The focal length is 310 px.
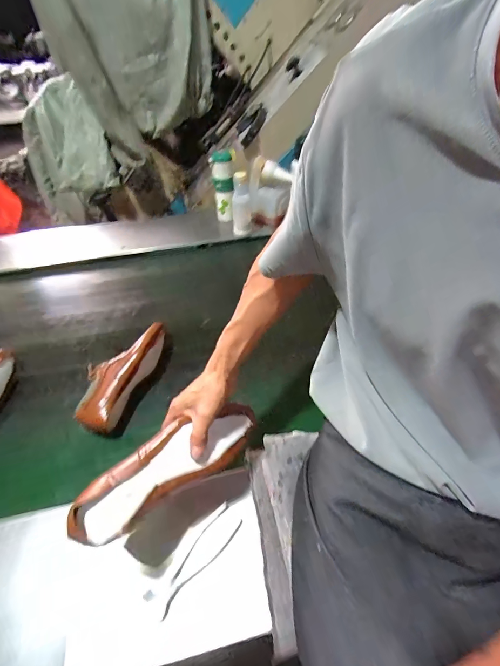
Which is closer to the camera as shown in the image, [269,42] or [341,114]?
[341,114]

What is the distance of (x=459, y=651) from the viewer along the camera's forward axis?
29.5cm

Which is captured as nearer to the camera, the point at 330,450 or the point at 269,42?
the point at 330,450

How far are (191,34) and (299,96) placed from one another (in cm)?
47.1

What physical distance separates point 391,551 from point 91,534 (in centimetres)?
34.6

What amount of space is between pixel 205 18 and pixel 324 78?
0.505 metres

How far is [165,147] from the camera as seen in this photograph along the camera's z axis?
1.291 m

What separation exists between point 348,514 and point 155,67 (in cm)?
143.1

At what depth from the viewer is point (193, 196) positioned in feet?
4.755

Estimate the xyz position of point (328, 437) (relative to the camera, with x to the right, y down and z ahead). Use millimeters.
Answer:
(104, 139, 417)

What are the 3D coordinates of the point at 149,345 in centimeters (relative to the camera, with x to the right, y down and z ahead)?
(-22.8, 2.9, 71.3)

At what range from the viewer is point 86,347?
0.817m

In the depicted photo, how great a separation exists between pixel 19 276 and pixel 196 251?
1.792 ft

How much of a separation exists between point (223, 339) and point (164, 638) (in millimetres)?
412

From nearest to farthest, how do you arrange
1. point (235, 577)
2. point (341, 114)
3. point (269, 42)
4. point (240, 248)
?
point (341, 114)
point (235, 577)
point (240, 248)
point (269, 42)

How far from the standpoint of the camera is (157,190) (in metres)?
1.430

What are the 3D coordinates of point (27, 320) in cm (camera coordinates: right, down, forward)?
(-63.0, -3.4, 89.1)

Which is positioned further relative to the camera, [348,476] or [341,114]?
[348,476]

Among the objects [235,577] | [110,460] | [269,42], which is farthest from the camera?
[269,42]

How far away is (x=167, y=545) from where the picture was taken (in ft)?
1.609

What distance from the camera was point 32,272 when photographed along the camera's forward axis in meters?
0.986

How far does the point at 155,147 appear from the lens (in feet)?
4.151

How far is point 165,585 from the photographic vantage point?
46.3cm
